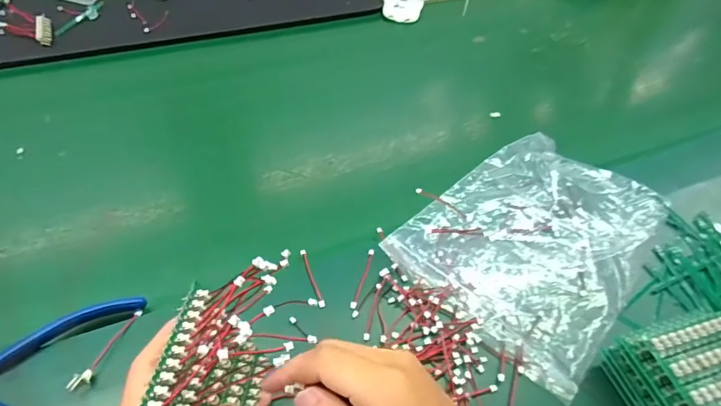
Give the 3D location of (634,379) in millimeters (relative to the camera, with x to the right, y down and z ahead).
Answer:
(188, 122, 333)

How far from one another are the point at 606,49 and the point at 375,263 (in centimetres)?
97.0

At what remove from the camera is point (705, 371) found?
34.9cm

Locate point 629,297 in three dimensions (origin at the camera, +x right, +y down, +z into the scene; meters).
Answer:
(0.222, 0.078, 0.400)

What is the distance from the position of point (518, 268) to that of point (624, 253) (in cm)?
10.3

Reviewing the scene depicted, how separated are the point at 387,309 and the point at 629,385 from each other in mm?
174

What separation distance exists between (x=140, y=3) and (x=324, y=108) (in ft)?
1.001

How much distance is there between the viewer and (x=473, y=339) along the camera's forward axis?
36.0cm

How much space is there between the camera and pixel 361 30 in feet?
2.305

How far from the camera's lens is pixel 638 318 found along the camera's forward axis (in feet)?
1.287

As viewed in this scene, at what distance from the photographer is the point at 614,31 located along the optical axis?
106.3cm

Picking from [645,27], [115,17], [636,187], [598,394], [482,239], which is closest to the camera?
[598,394]

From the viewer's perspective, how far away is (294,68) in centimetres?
70.4

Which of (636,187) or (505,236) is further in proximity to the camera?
(636,187)

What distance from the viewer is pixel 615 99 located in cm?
114.8

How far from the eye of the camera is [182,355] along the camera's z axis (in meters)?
0.241

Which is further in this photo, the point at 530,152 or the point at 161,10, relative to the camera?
the point at 161,10

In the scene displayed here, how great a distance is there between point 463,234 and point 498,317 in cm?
8.0

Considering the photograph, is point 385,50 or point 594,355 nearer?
point 594,355

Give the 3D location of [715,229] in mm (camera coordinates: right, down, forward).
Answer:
(336, 25, 463)

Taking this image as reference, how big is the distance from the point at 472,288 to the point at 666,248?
198mm

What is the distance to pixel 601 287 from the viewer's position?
404 mm

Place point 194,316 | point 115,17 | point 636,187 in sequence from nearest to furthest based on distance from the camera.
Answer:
1. point 194,316
2. point 636,187
3. point 115,17
